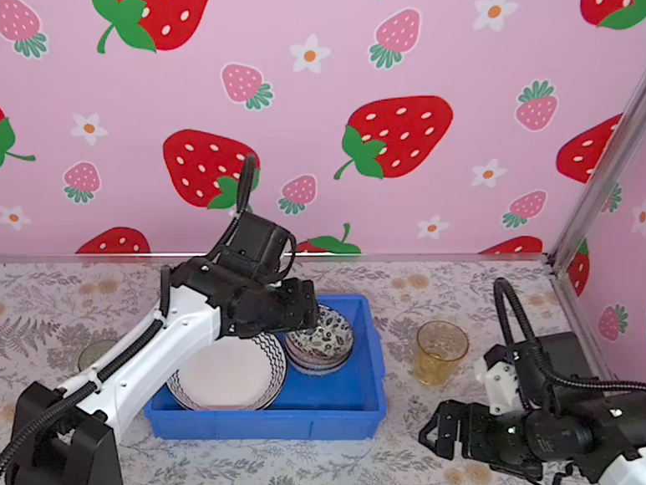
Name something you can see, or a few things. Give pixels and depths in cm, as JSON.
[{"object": "amber glass cup", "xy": [433, 356], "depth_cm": 99.1}]
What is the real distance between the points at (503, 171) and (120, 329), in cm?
76.5
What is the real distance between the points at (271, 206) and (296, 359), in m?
0.35
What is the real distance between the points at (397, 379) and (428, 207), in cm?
36.4
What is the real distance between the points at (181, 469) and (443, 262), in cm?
67.7
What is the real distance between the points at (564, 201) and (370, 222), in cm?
36.9
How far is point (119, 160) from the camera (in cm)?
111.0
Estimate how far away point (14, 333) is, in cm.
112.3
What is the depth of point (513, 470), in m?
0.69
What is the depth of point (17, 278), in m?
1.22
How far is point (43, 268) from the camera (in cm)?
122.3
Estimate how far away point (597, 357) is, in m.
1.15
